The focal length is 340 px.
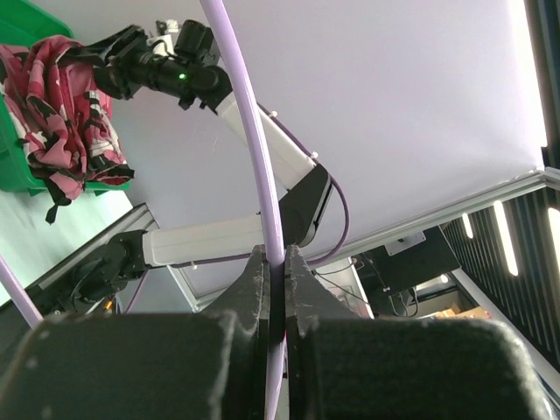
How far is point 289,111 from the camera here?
78.3cm

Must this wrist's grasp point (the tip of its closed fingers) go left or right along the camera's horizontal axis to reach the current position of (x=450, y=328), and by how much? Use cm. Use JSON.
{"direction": "right", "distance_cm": 1.9}

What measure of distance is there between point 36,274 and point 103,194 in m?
0.262

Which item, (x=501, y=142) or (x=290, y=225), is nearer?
(x=290, y=225)

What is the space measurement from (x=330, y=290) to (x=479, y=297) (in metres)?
4.869

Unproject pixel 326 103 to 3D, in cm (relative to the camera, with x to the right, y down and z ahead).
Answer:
(9.9, -24.7, 77.4)

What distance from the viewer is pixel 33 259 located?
51.3cm

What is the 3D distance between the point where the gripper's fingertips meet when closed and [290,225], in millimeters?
313

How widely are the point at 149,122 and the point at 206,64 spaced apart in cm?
32.0

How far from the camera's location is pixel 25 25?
68.0cm

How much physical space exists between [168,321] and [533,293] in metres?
4.790

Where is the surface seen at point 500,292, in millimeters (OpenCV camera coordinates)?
(2770, 1020, 4321)

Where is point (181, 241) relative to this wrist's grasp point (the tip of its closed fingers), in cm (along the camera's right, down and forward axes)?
(-15.0, 2.5, 36.3)

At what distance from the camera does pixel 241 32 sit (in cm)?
73.1

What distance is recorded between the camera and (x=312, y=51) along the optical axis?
738 mm

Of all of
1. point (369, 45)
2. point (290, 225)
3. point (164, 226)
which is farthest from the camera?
point (164, 226)

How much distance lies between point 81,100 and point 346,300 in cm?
85.9

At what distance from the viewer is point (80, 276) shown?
545 millimetres

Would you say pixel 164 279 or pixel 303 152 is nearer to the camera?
pixel 303 152

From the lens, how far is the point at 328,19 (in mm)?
717

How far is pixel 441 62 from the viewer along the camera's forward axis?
28.97 inches

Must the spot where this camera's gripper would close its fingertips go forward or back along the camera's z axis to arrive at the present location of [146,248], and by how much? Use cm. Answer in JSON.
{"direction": "forward", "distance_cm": 36.9}

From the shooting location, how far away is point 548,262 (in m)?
3.386

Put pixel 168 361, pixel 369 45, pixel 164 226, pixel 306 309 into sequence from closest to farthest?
pixel 168 361, pixel 306 309, pixel 369 45, pixel 164 226

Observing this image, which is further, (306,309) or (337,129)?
(337,129)

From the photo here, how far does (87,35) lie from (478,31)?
0.842 m

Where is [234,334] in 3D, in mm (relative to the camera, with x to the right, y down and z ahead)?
(-6, 14, 40)
